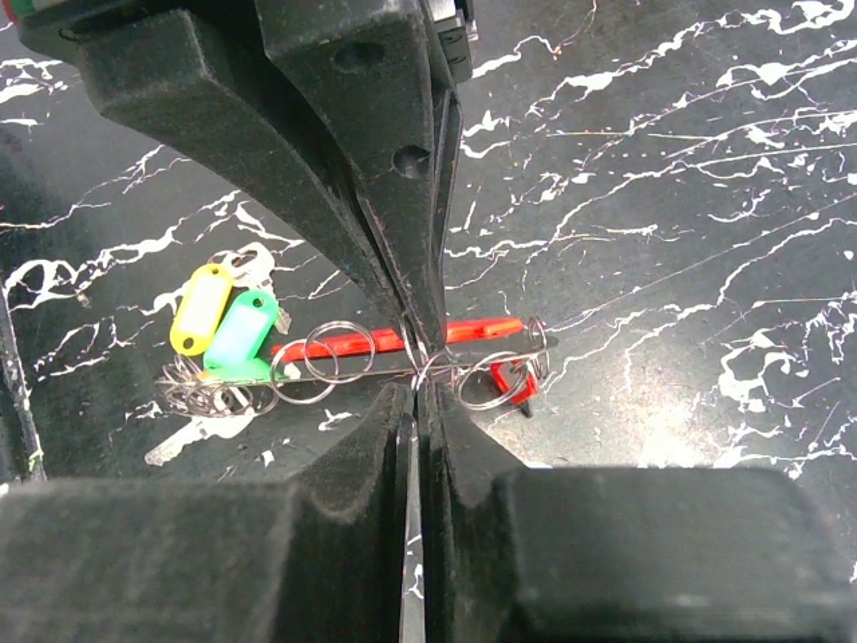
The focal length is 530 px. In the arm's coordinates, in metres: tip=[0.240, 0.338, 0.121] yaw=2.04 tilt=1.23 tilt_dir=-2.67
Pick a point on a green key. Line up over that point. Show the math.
Green key: pixel (251, 315)
Where the gripper would land: (410, 438)
Gap right in the image ≈ -0.077 m
Gap up in the image ≈ 0.058 m
Image right, in the arm's axes = (cos(yaw), sin(yaw)) = (cos(2.04), sin(2.04)) = (-0.452, 0.892)
Image up, in the arm's axes = (-sin(yaw), cos(yaw)) = (-0.892, -0.452)
Move = gap right × image right + gap up × image up = -0.077 × (-0.452, 0.892) + 0.058 × (-0.892, -0.452) = (-0.017, -0.095) m
Target = tip + move = (0.240, 0.338) + (-0.017, -0.095) = (0.223, 0.243) m
Distance to move = √((-0.017)² + (-0.095)²) = 0.097 m
Lined up to begin with (within 0.02 m)? 0.097 ≥ 0.02, so no
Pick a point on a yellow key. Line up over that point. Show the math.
Yellow key: pixel (206, 294)
Where the gripper would land: (410, 438)
Gap right in the image ≈ -0.101 m
Gap up in the image ≈ 0.070 m
Image right, in the arm's axes = (cos(yaw), sin(yaw)) = (cos(2.04), sin(2.04)) = (-0.452, 0.892)
Image up, in the arm's axes = (-sin(yaw), cos(yaw)) = (-0.892, -0.452)
Move = gap right × image right + gap up × image up = -0.101 × (-0.452, 0.892) + 0.070 × (-0.892, -0.452) = (-0.017, -0.122) m
Target = tip + move = (0.240, 0.338) + (-0.017, -0.122) = (0.223, 0.216) m
Distance to move = √((-0.017)² + (-0.122)²) = 0.123 m
Lined up to begin with (within 0.02 m)? 0.123 ≥ 0.02, so no
